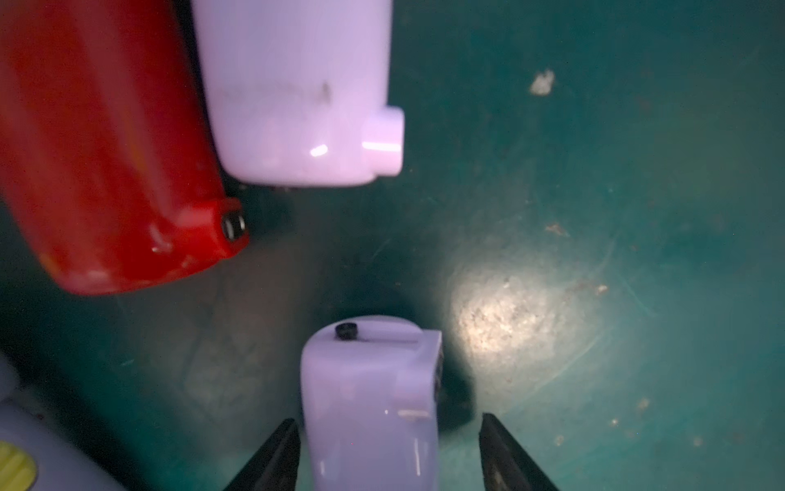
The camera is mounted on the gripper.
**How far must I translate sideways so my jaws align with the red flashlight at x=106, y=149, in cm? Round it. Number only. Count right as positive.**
-5

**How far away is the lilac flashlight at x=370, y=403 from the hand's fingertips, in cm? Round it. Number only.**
3

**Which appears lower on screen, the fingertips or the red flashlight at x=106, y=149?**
the fingertips

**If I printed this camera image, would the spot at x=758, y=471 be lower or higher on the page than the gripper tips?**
lower

